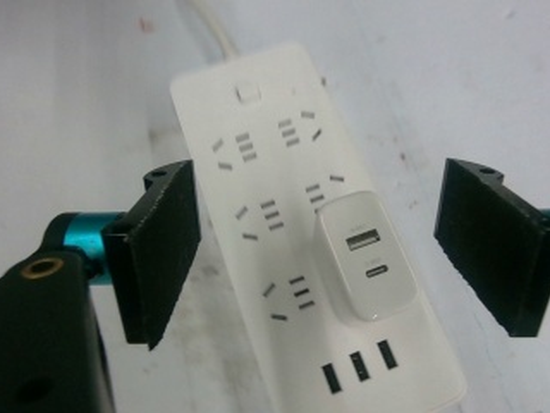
<question>Along the viewing direction, how far away is the surface at [201, 267]?</question>
<answer>About 0.217 meters</answer>
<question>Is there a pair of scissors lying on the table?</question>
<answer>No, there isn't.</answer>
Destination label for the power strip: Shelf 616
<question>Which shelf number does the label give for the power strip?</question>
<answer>The label says the power strip goes on shelf 616.</answer>
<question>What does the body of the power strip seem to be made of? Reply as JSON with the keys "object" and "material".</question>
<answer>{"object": "power strip", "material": "plastic"}</answer>
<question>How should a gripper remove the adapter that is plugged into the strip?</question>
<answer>Grip its sides and pull straight out.</answer>
